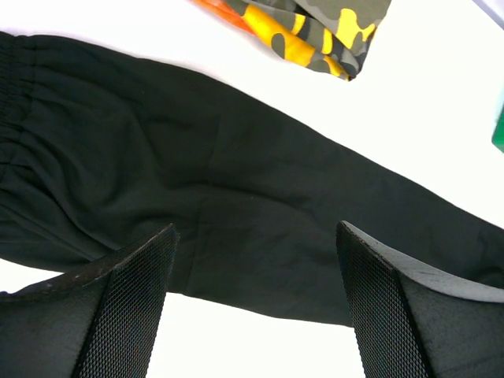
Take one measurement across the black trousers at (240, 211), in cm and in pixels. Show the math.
Physical size ≈ 23.9 cm
Edges: (222, 302), (263, 104)
Apparent size = √((263 - 222)² + (302 - 104)²) = 202 px
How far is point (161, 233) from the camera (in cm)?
12.9
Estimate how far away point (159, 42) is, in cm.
31.9
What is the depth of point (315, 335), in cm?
44.1
